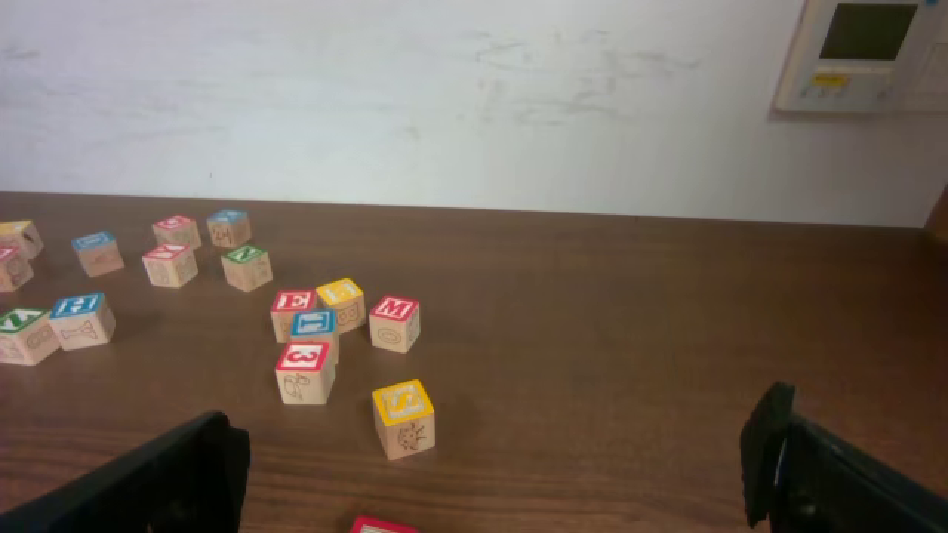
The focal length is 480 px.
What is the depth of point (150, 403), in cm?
32.4
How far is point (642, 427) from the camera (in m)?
0.32
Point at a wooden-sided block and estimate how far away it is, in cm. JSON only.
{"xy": [304, 367], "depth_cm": 31.6}
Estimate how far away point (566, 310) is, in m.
0.43
